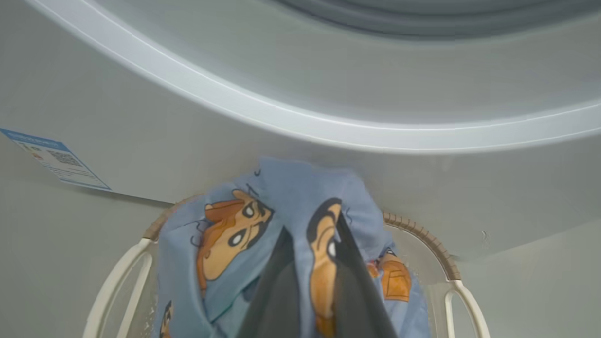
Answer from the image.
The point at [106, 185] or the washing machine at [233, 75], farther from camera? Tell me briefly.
That's the point at [106, 185].
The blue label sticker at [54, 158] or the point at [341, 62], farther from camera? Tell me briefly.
That's the blue label sticker at [54, 158].
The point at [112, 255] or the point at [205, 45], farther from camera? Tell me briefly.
That's the point at [112, 255].
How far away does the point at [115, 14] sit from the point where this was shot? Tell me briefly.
15.6 centimeters, roughly.
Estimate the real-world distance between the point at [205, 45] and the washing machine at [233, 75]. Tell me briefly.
I get 2.3 centimeters.
